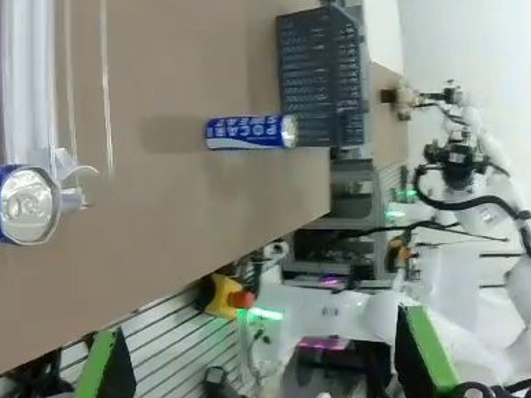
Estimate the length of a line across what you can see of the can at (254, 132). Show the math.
Real span ≈ 14.3 cm
Endpoints: (205, 132), (297, 132)
Span in pixels = 297 − 205 = 92 px
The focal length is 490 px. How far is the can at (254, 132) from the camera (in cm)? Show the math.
Depth = focal length × real span / span in pixels = 490 × 14.3 / 92 = 76.2 cm
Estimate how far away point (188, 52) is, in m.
0.707
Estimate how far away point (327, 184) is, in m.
1.292
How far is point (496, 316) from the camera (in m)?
4.022
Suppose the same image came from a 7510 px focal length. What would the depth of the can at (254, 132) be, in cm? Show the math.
Depth = focal length × real span / span in pixels = 7510 × 14.3 / 92 = 1167.3 cm
